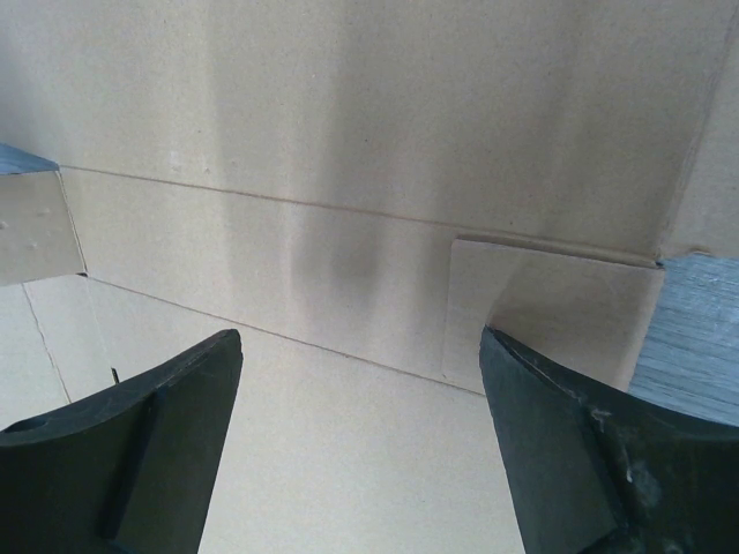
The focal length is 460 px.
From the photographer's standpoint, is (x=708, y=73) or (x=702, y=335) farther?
(x=702, y=335)

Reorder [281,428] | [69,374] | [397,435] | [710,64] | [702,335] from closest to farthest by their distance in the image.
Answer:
[710,64]
[702,335]
[397,435]
[281,428]
[69,374]

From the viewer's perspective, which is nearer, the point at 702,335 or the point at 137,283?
the point at 702,335

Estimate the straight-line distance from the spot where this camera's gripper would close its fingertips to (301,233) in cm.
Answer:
4.3

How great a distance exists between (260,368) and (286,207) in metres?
0.081

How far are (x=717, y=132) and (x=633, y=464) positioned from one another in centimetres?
8.2

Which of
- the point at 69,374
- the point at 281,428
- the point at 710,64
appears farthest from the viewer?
the point at 69,374

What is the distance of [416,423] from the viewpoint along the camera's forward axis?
0.177 m

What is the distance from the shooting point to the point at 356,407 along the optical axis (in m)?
0.189

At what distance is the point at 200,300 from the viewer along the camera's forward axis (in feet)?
0.673

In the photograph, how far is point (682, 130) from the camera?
0.341 ft

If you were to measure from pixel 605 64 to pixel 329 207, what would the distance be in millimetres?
88

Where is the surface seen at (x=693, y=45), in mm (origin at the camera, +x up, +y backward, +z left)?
(51, -97, -71)

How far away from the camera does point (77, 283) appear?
246 millimetres

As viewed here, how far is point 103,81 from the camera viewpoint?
0.582ft

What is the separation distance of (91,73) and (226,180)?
0.073 metres

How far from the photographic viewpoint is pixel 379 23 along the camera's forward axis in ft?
0.406

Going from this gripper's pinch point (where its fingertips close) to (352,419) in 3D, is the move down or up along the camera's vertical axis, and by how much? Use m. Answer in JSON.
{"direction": "down", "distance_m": 0.040}

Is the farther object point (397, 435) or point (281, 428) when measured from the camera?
point (281, 428)

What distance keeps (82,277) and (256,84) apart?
0.162 metres

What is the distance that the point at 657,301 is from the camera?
0.121 metres

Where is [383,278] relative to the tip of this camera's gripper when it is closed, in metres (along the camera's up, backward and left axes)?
(0.019, -0.007, -0.009)

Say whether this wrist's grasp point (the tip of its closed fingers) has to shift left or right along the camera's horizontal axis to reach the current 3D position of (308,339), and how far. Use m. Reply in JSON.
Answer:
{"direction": "left", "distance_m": 0.020}

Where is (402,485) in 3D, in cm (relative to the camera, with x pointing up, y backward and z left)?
(-8.8, -19.6, -1.7)

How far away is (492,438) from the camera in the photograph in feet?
0.537

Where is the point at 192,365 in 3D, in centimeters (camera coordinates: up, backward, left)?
(-2.0, -11.0, 4.2)

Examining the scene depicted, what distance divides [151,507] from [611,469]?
8.4cm
